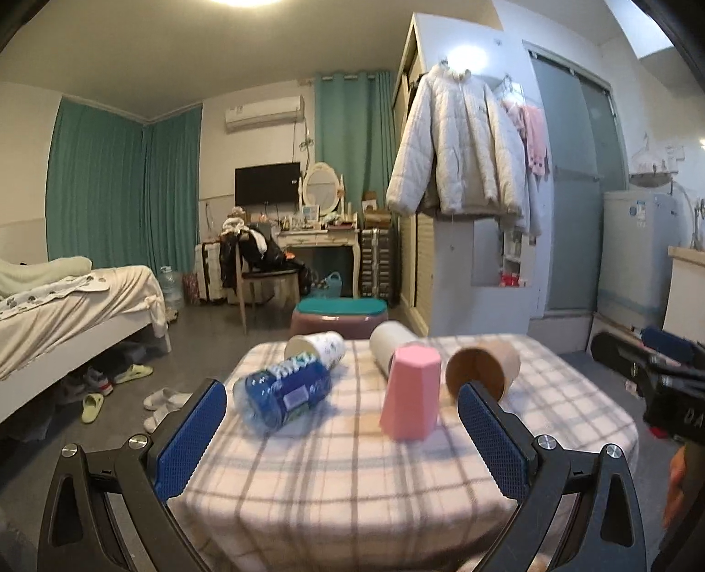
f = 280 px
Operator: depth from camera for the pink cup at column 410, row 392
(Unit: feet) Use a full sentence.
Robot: From the viewpoint of this photo, the pink cup at column 410, row 392 is 0.9 feet away.
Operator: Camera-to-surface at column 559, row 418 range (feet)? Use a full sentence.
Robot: The estimated depth of the surface at column 559, row 418 from the camera is 0.9 feet.
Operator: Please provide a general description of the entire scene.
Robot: The photo shows a lived-in room, with a table in the foreground covered by a plaid cloth and holding a plastic bottle and several cup-like containers. A bed stands on the left, a dressing table and a wall-mounted screen are at the back, and a light-coloured jacket hangs on the right. Two dark gripper jaws with blue pads extend into the foreground.
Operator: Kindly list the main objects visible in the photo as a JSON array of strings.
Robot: ["table with plaid cloth", "plastic bottle", "pink cup", "brown cylindrical container", "white cylindrical containers", "bed", "curtains", "air conditioner", "wall-mounted screen", "dressing table", "mirror", "chair", "suitcases", "hanging jacket", "shoes", "gripper jaws"]
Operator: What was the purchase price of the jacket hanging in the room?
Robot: The price of the jacket cannot be determined from the photo.
